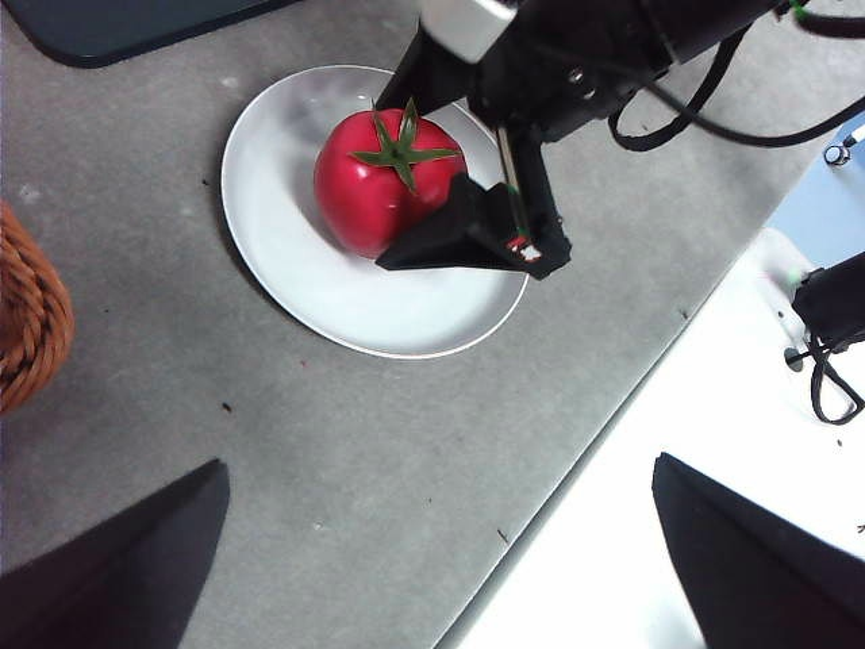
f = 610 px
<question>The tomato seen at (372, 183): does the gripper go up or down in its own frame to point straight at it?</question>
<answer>up</answer>
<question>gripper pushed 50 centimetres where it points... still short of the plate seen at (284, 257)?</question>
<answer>no</answer>
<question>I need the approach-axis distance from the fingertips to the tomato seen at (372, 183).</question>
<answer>approximately 0.201 metres</answer>
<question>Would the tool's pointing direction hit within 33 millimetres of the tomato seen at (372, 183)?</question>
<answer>no</answer>
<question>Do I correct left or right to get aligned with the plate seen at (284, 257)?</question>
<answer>left</answer>
